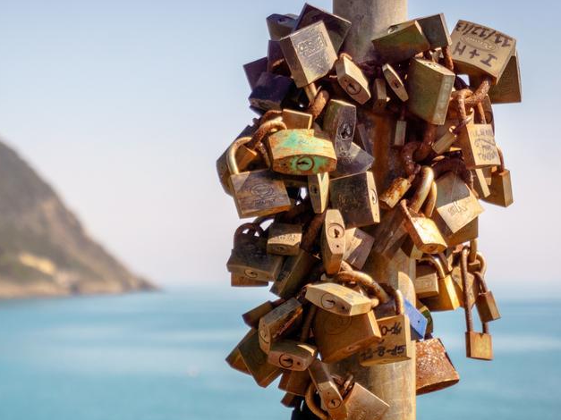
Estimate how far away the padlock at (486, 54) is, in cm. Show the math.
Edges: (450, 35), (515, 53)
Real span: about 15.3 cm
Apparent span = sqrt((515 - 450)^2 + (53 - 35)^2) = 67 px
Focal length: about 890 px
Depth = focal length * real span / apparent span = 890 * 15.3 / 67 = 203.2 cm
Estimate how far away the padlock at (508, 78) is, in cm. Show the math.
Edges: (514, 52), (514, 103)
Real span: about 12.2 cm
Apparent span = 103 - 52 = 51 px
Depth = focal length * real span / apparent span = 890 * 12.2 / 51 = 212.9 cm
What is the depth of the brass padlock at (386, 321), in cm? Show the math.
Edges: (393, 290), (393, 363)
Real span: about 15.3 cm
Apparent span = 363 - 290 = 73 px
Depth = focal length * real span / apparent span = 890 * 15.3 / 73 = 186.5 cm
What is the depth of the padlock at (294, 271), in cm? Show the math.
Edges: (306, 251), (281, 297)
Real span: about 11.7 cm
Apparent span = sqrt((306 - 281)^2 + (297 - 251)^2) = 52 px
Depth = focal length * real span / apparent span = 890 * 11.7 / 52 = 200.2 cm
